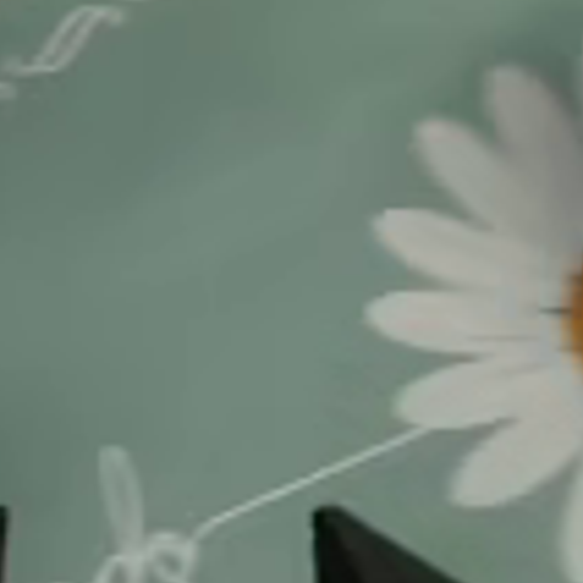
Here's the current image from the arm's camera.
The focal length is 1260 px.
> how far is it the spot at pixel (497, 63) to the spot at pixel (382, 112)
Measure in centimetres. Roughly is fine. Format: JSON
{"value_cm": 3}
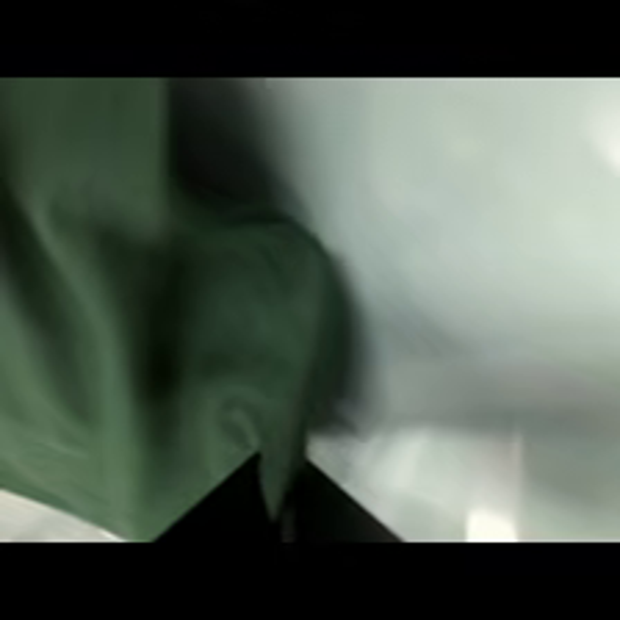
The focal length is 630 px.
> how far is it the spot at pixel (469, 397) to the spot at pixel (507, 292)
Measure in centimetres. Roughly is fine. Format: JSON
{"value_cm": 3}
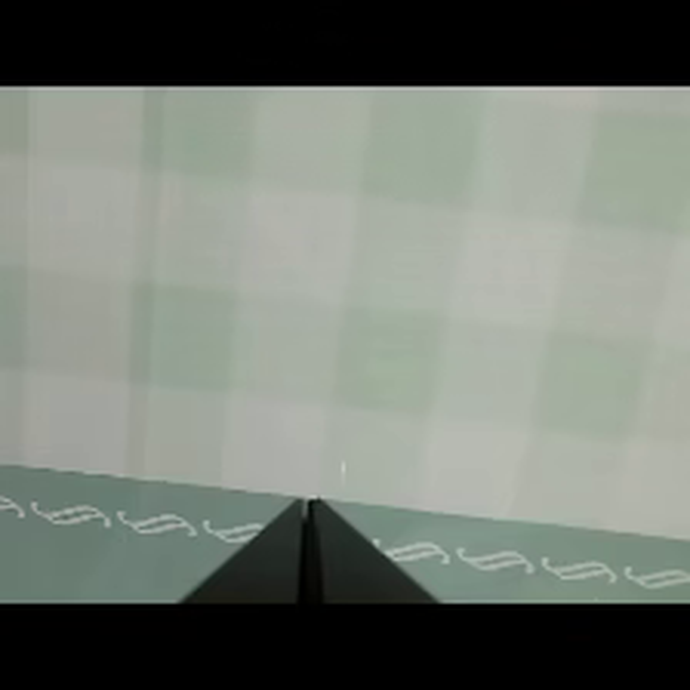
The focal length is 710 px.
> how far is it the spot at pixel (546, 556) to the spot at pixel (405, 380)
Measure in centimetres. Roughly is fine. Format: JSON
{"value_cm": 10}
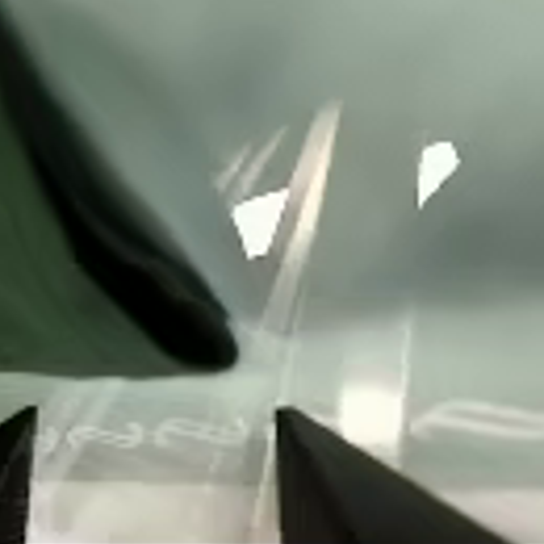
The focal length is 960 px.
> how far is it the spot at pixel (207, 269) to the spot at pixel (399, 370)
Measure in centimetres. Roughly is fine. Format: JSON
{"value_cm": 4}
